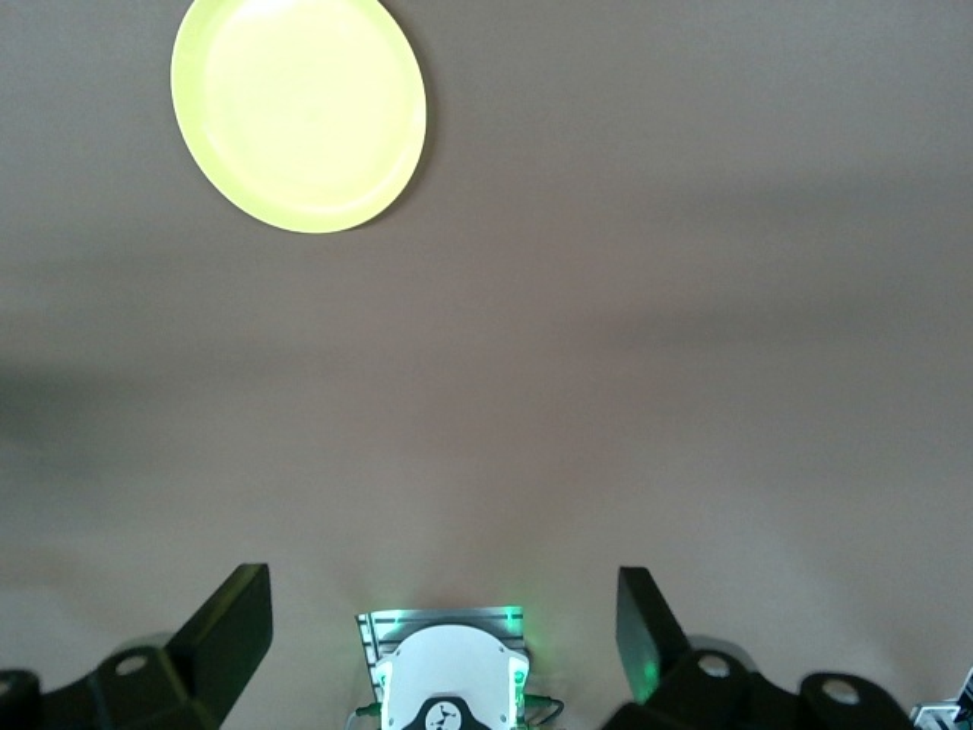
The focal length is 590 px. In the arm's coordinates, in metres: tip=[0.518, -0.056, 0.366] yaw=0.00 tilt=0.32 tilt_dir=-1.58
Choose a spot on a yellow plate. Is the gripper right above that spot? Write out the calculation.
Yellow plate: at (298, 110)
Spot straight below the gripper: (472, 254)
Gap right in the picture: about -0.130 m
Gap up in the picture: about 0.115 m
Picture right, in the arm's axes = (cos(yaw), sin(yaw)) = (cos(0.00), sin(0.00)) = (1.000, 0.000)
Picture up, in the arm's axes = (-sin(yaw), cos(yaw)) = (0.000, 1.000)
Move = gap right * picture right + gap up * picture up = -0.130 * (1.000, 0.000) + 0.115 * (0.000, 1.000) = (-0.130, 0.115) m
Target = tip + move = (0.518, -0.056) + (-0.130, 0.115) = (0.388, 0.059) m
Length of the move = sqrt((-0.130)^2 + 0.115^2) = 0.174 m
Lined up (within 0.02 m)? 0.174 >= 0.02, so no
